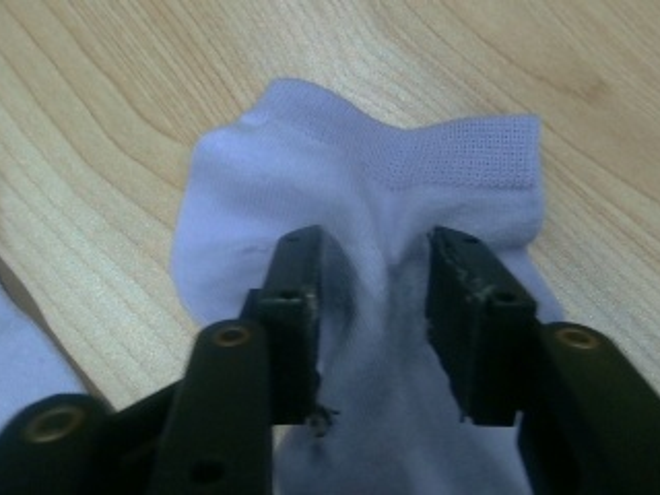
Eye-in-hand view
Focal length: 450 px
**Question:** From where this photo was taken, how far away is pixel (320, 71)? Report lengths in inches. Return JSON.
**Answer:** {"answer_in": 4.8}

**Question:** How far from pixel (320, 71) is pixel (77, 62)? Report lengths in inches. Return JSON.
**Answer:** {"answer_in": 2.6}

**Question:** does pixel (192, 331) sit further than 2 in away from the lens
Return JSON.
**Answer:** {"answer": true}

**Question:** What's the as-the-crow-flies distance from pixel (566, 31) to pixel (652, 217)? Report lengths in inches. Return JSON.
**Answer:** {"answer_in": 2.2}

